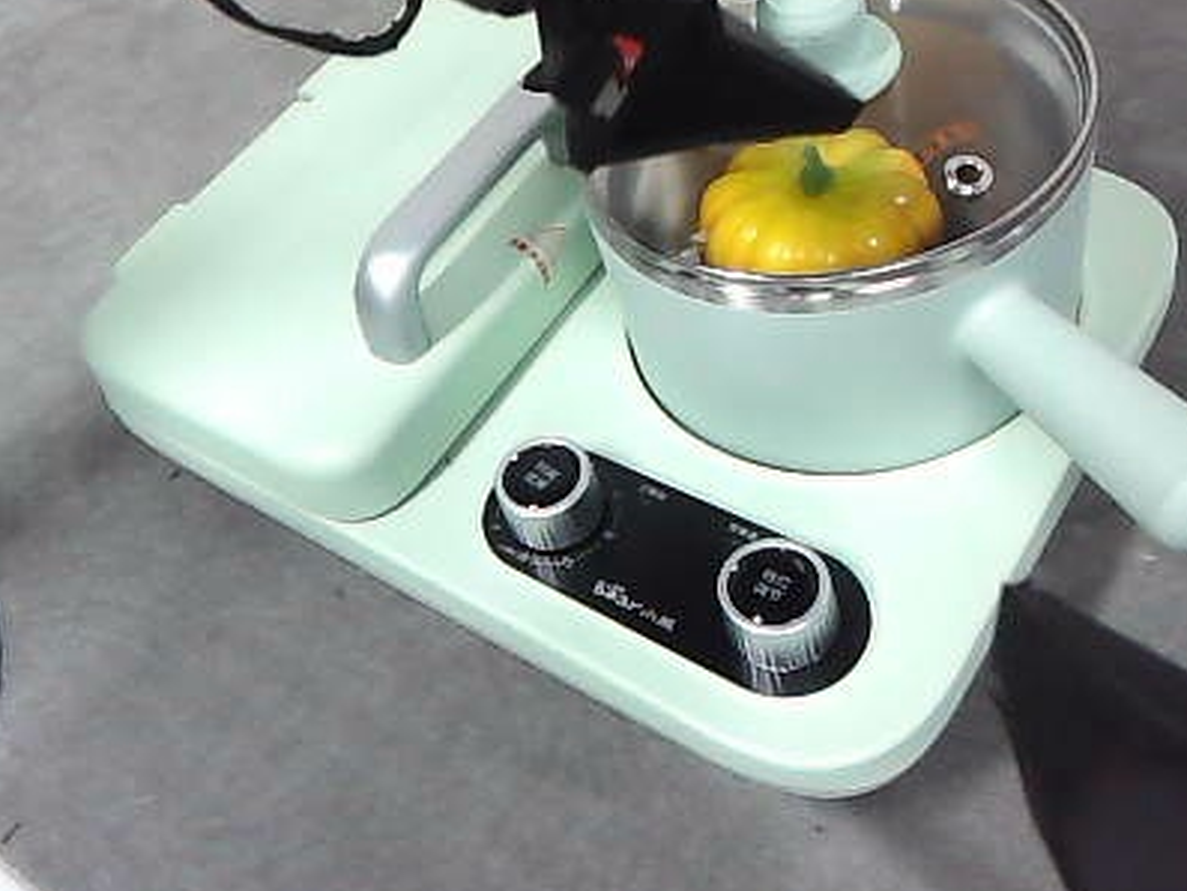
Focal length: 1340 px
If columns are counted from the image's left edge, is the knob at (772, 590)'s column number minus the lid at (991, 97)'s positive or negative?
Negative
Would shifting the knob to the left, in the camera's view, reduce its clearance from the lid?
No
To drag a selection box from the center of the lid to the center of the knob in top-origin pixel coordinates, would the y displacement be positive or negative?
Positive
